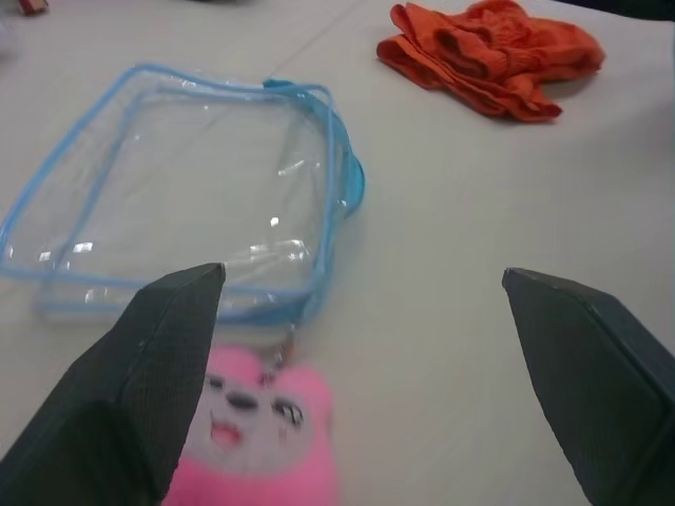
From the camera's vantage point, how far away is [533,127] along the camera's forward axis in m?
0.392

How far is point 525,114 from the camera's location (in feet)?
1.312

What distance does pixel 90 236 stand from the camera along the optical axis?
0.286 m

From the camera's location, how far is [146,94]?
404mm

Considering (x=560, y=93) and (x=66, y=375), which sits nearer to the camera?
(x=66, y=375)

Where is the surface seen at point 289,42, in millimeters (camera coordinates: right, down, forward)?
(-58, -257, 499)

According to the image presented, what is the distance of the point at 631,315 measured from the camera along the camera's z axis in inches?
2.74

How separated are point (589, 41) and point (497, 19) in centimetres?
10.2

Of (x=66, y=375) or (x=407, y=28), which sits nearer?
(x=66, y=375)

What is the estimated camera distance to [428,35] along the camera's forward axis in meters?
0.471

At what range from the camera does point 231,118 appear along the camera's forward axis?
0.385m

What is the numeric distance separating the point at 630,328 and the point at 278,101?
1.283 ft

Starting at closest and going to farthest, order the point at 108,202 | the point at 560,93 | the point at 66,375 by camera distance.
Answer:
the point at 66,375 < the point at 108,202 < the point at 560,93

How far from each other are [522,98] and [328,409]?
1.160ft

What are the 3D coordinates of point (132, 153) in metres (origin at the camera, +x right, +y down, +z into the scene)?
(-0.173, -0.086, 0.348)

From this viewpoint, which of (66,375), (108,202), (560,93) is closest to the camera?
(66,375)

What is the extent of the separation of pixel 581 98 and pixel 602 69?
7.9 cm

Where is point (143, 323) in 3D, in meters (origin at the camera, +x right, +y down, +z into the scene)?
(-0.031, 0.011, 0.066)

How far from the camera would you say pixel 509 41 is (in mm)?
441

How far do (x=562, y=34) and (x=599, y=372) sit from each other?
0.495 m

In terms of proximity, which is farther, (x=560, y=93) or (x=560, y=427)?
(x=560, y=93)

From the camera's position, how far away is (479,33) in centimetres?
46.1

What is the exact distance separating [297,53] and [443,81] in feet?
0.564
